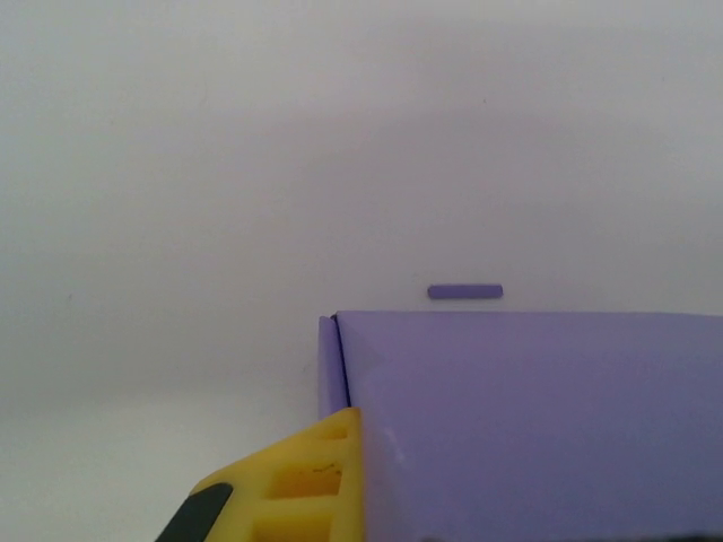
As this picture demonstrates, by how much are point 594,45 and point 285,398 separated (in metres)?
0.26

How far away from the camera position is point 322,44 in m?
0.22

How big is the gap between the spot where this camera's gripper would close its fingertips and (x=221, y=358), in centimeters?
9.9

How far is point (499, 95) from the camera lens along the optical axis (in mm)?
232

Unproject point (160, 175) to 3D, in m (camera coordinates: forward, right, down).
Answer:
(0.189, -0.084, -0.041)

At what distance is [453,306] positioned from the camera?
19.7 centimetres

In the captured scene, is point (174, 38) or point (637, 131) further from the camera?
point (637, 131)

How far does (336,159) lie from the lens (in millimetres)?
205

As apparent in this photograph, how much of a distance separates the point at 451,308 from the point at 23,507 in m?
0.17

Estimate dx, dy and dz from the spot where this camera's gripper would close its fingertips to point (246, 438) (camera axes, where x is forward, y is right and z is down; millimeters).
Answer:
(76, -45, 30)

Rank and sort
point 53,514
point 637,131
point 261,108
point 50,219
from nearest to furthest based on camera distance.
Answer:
point 53,514 < point 50,219 < point 261,108 < point 637,131

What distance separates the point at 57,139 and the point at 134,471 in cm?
13.8

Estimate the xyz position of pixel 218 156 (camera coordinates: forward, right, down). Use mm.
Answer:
(196, -62, -51)

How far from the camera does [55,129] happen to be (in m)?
0.19

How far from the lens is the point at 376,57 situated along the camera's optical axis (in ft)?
0.73

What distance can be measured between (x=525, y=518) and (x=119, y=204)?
18.5 cm

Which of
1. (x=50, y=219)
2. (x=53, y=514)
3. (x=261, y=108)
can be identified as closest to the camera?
(x=53, y=514)

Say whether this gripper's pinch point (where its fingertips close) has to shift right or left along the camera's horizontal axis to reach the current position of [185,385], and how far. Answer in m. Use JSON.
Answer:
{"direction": "left", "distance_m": 0.068}

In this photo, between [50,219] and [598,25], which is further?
[598,25]

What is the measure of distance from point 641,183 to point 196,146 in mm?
226

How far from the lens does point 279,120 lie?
20.5 cm

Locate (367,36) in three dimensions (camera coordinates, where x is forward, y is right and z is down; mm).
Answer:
(226, 5, -120)

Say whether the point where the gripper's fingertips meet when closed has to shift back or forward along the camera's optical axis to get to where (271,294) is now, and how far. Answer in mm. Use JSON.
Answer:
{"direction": "forward", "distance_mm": 91}

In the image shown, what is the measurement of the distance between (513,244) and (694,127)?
5.61 inches

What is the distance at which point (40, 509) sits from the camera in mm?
151

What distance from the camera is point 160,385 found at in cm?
16.8

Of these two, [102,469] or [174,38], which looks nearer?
[102,469]
